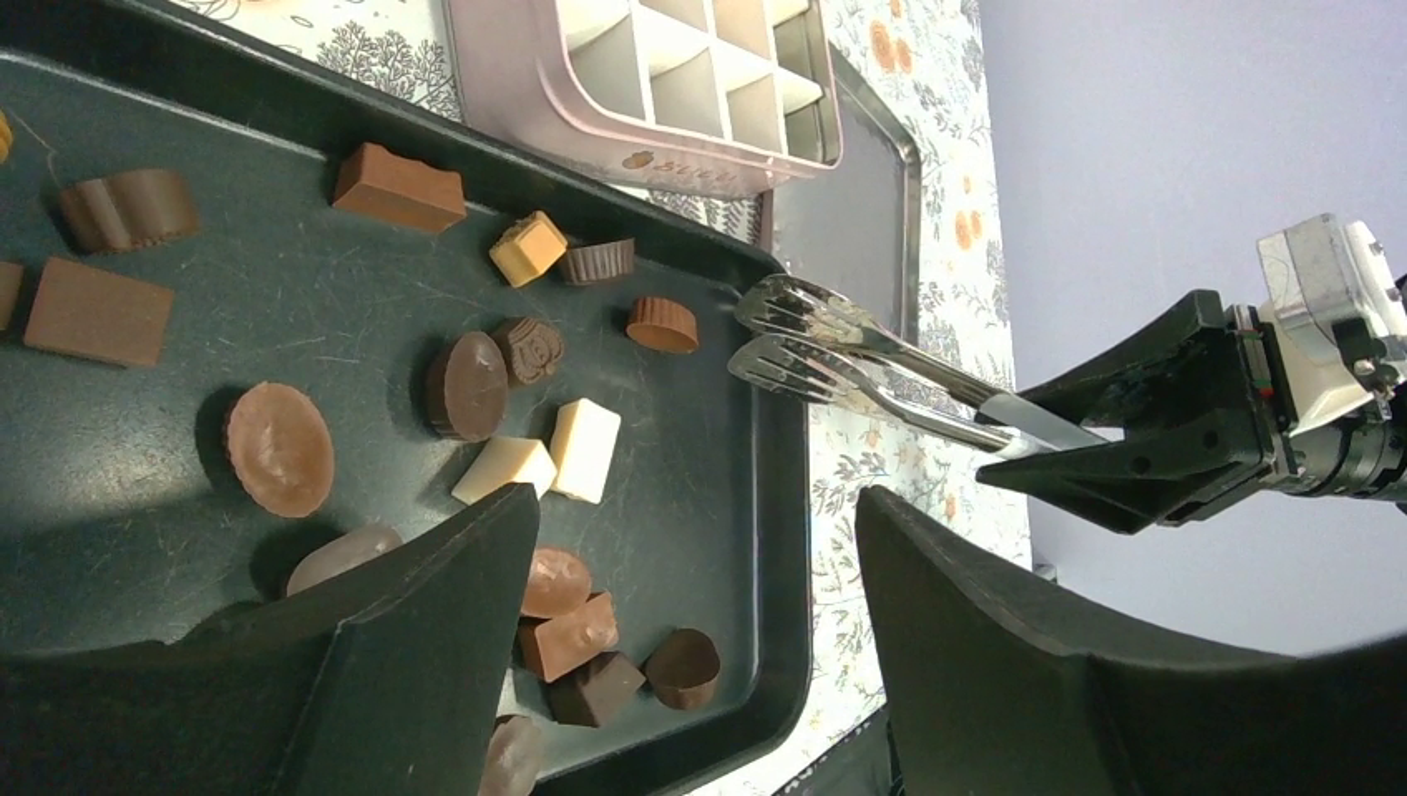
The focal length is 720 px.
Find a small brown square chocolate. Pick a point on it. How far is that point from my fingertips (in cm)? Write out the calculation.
Where the fingertips would meet: pixel (696, 496), depth ~ 14.9 cm
Small brown square chocolate: pixel (100, 314), depth ~ 16.2 cm
Forward = object depth - fingertip depth = 16.2 - 14.9 = 1.3 cm
Right of the fingertips ~ -13.7 cm
Down from the fingertips ~ -4.0 cm
Straight-line distance = sqrt(forward**2 + right**2 + down**2) = sqrt(1.3**2 + (-13.7)**2 + (-4.0)**2) = 14.3 cm
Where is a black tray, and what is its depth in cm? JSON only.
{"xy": [324, 297], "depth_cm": 21.7}
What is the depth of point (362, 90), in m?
0.207
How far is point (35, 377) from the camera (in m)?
0.166
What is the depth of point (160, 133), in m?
0.188
